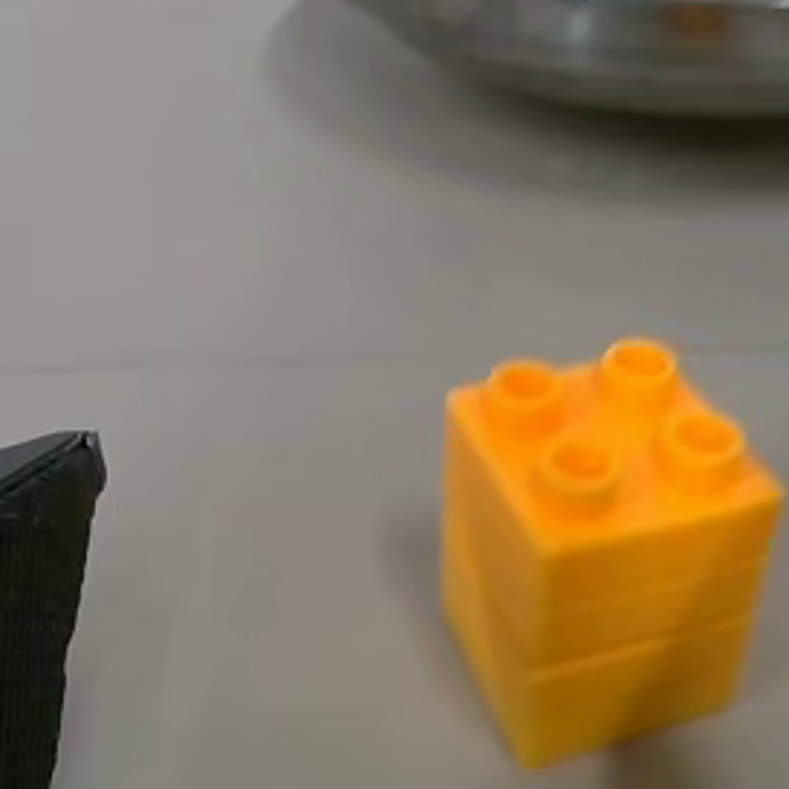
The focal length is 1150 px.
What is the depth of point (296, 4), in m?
0.374
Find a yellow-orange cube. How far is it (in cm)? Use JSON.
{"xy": [605, 547], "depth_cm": 12.3}
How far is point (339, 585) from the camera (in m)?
0.165
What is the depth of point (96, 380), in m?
0.209
